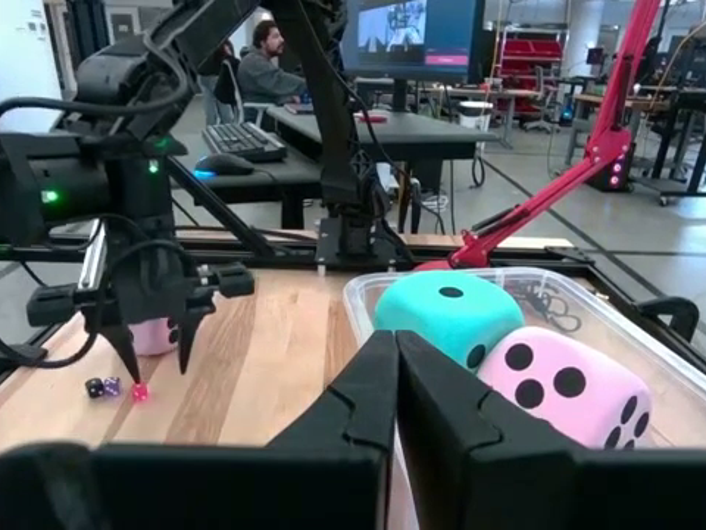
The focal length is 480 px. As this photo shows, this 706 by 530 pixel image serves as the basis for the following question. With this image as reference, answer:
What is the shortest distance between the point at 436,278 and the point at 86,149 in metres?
0.27

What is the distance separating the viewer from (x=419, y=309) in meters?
0.31

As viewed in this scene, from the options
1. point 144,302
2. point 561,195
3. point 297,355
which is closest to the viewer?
point 144,302

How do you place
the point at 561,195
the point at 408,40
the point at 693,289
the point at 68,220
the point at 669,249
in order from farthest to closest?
the point at 669,249
the point at 693,289
the point at 408,40
the point at 561,195
the point at 68,220

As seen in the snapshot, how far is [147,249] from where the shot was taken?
1.231 feet

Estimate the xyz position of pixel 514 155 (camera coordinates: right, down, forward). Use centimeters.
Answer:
(176.2, -120.0, 525.4)

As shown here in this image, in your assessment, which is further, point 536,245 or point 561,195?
point 536,245

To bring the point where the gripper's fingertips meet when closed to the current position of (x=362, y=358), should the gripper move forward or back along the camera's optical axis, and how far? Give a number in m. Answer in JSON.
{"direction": "back", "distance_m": 0.020}

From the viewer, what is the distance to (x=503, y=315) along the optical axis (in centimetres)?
31.0

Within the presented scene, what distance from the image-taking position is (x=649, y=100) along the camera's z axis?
12.336ft

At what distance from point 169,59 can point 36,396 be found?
1.109 feet

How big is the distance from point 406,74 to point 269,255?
61.4 centimetres

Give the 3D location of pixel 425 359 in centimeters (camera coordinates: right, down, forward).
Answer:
(1.3, 1.7, 8.8)

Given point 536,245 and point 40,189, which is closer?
point 40,189

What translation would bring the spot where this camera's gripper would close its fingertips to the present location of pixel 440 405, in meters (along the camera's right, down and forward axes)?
(0.003, 0.002, -0.039)

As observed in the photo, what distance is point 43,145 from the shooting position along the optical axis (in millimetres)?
327

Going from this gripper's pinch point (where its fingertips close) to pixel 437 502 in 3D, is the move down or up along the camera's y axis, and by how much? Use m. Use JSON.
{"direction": "down", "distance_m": 0.017}

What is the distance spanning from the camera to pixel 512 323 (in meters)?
0.31

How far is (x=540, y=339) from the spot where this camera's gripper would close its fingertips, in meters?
0.21

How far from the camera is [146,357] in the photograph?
0.52m

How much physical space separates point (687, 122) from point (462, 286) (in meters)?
4.62

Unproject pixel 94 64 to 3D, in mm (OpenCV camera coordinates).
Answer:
(-197, -153, 362)

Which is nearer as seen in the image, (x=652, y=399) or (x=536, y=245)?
(x=652, y=399)

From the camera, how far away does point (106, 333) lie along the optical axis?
1.325ft

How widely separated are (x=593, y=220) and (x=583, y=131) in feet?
6.13

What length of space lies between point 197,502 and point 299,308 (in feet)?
1.98

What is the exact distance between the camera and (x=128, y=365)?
0.43 metres
